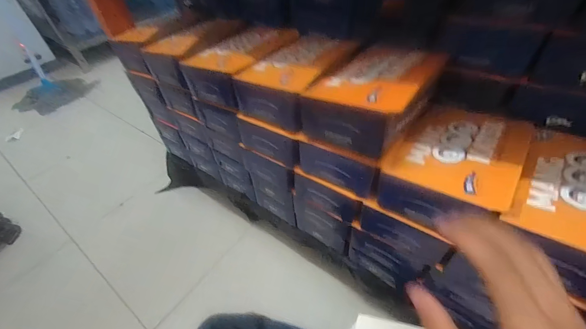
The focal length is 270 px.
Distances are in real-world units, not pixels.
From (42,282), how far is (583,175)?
114.4cm

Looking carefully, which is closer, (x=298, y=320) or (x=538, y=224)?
(x=538, y=224)

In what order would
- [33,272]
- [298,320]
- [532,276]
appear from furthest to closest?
[33,272]
[298,320]
[532,276]

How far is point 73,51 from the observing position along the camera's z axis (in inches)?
64.45

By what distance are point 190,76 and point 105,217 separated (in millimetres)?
699

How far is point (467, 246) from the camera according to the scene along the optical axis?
0.177 m

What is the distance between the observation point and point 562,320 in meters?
0.155

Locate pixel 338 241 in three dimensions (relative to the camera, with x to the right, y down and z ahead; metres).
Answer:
(0.081, 0.136, 0.484)

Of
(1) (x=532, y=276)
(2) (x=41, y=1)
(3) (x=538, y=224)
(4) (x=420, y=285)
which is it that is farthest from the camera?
(2) (x=41, y=1)

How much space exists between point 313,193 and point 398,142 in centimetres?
15.5

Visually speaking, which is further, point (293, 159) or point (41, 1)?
point (41, 1)

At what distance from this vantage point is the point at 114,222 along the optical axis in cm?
90.1

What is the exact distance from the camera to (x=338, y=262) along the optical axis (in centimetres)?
55.4

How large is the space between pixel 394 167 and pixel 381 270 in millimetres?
233

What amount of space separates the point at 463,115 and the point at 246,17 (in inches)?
16.29

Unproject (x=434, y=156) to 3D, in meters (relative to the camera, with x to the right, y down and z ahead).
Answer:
(0.165, -0.009, 0.320)

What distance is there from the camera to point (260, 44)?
1.478ft

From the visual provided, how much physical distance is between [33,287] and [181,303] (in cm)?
44.6

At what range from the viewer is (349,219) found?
1.383ft

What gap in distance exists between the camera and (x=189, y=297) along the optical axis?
674mm

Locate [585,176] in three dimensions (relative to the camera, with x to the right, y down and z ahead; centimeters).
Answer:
(29.6, 1.2, 27.7)

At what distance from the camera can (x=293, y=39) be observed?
0.459 metres

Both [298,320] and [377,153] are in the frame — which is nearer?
[377,153]
